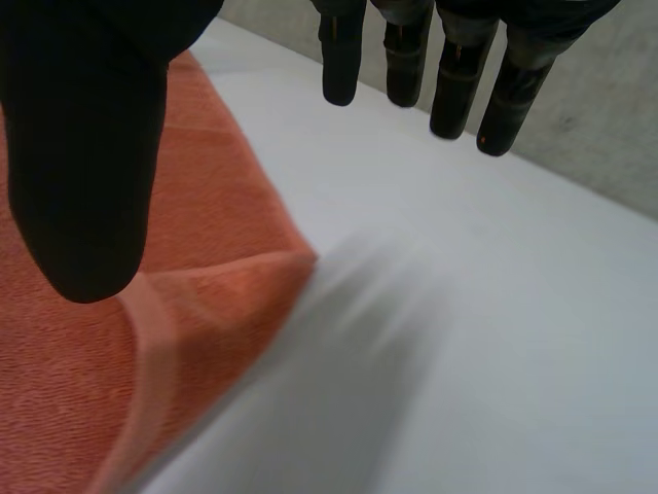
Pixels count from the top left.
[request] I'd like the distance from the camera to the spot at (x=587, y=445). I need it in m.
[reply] Approx. 0.306 m.
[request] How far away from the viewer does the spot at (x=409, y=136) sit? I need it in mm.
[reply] Approx. 627 mm.
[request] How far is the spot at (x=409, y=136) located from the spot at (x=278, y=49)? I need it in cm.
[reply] Approx. 35.5 cm.
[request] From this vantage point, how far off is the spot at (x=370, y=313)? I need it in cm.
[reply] Approx. 35.2 cm.
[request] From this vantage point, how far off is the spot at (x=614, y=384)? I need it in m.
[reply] Approx. 0.360 m.
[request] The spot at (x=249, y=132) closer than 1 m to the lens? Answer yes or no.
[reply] Yes.
